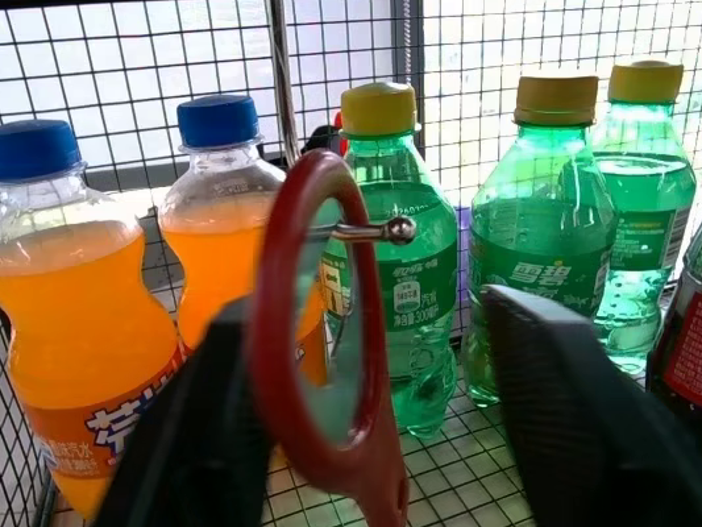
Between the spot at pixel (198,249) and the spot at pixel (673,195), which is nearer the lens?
the spot at pixel (198,249)

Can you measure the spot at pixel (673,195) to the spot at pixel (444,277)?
approximately 12.6 centimetres

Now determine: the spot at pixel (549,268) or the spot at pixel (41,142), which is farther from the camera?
the spot at pixel (549,268)

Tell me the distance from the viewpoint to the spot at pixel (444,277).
approximately 22.3 centimetres

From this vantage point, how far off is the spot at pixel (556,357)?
approximately 7.3 centimetres

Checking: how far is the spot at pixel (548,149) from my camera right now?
approximately 21.9 centimetres

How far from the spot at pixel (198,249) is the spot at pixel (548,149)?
approximately 14.8 centimetres

